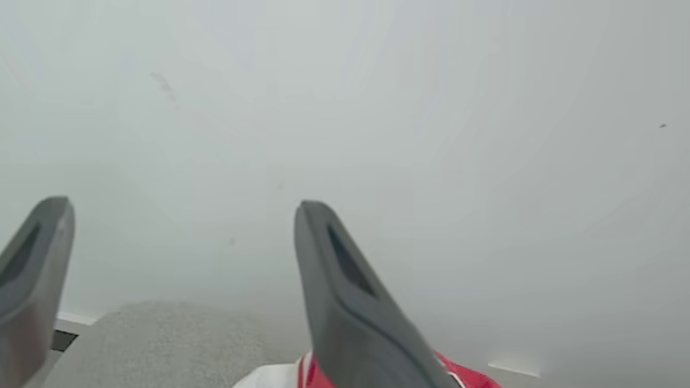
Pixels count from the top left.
Q: Range to the spot at x=147, y=168, in m? Just the number.
A: 0.619
Q: i need the depth for the spot at x=256, y=291
Measure in m. Just the number.
A: 0.752
Q: How far from the camera would you say the spot at x=469, y=280 is, in m? Just the number.
A: 0.798
Q: distance from the spot at x=147, y=168 to the spot at x=256, y=291, in m? Just the number.
A: 0.236
Q: Give me the range from the camera to the spot at x=23, y=62. Measure in m. Just the number.
A: 0.522
Q: Tell me the depth offset from the spot at x=219, y=23 to the spot at x=593, y=151. Measure in m. Just the number.
A: 0.166
Q: Tell me how far into the scene the spot at x=238, y=22 sits, measured from the camera. Measure in m. Just the number.
A: 0.552
